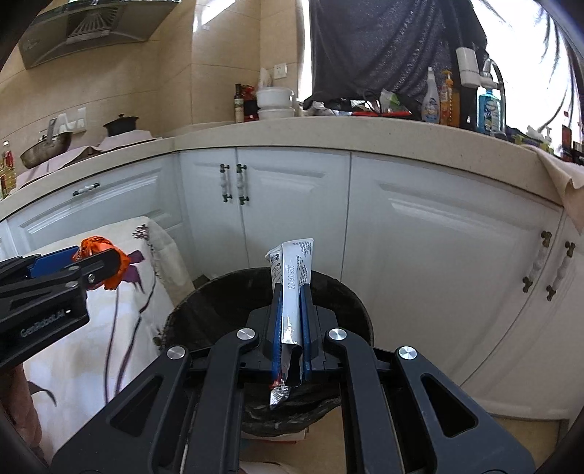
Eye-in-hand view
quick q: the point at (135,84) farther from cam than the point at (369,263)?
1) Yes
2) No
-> 1) Yes
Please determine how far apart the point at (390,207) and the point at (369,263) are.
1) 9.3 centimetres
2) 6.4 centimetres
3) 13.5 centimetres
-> 3) 13.5 centimetres
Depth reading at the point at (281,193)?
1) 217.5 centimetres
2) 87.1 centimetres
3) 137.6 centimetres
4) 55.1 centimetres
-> 4) 55.1 centimetres
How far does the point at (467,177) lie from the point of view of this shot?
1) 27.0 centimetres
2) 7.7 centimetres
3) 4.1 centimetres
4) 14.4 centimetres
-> 1) 27.0 centimetres
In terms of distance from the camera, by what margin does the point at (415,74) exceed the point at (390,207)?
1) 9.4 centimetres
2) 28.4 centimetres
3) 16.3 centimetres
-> 2) 28.4 centimetres
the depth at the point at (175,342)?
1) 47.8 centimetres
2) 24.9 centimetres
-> 2) 24.9 centimetres
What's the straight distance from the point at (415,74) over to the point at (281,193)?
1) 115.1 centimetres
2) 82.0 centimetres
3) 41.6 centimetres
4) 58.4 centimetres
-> 2) 82.0 centimetres
